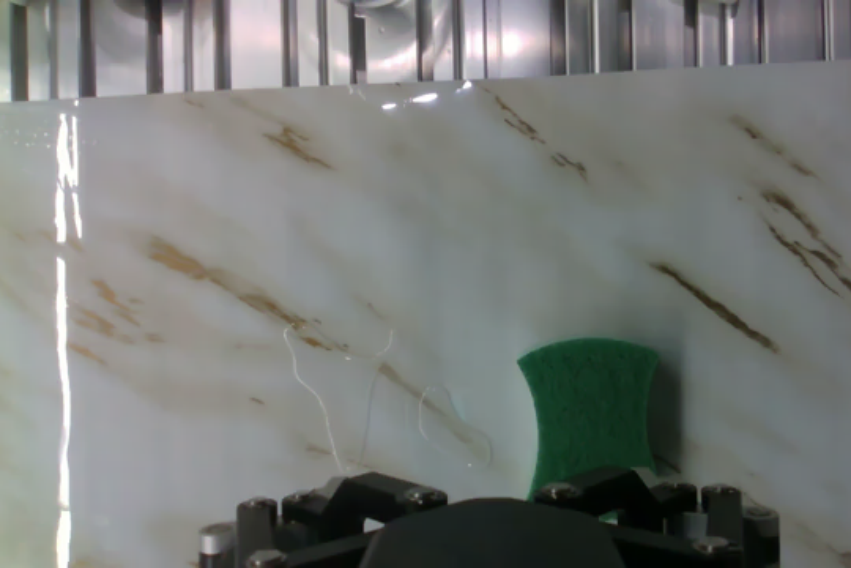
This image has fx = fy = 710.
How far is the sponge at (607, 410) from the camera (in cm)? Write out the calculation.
True size ≈ 6.1 cm
Edge pixels: (537, 418), (646, 407)
Apparent size = √((646 - 537)² + (418 - 407)²) = 110 px
Depth = focal length × true size / apparent size = 710 × 6.1 / 110 = 39.4 cm
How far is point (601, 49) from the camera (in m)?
0.429
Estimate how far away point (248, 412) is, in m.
0.424
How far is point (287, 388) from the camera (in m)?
0.424
